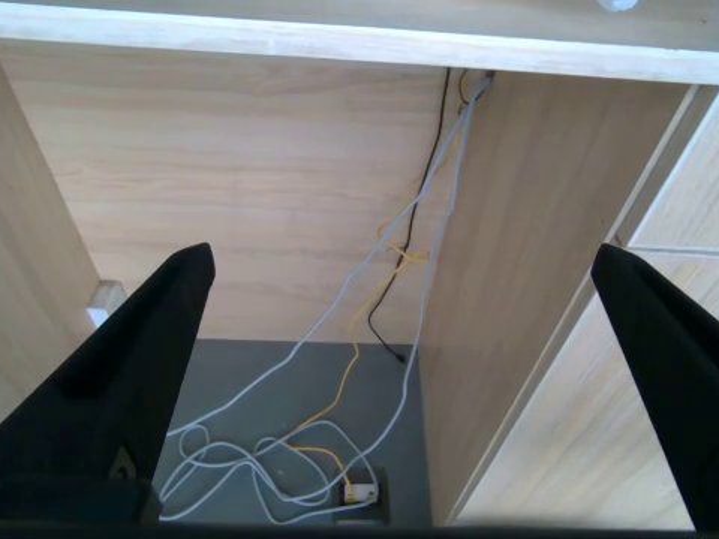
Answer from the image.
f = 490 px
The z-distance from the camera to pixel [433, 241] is 44.2 in.
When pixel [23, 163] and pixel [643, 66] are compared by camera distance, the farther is pixel [23, 163].
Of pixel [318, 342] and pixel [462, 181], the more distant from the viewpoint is pixel [318, 342].
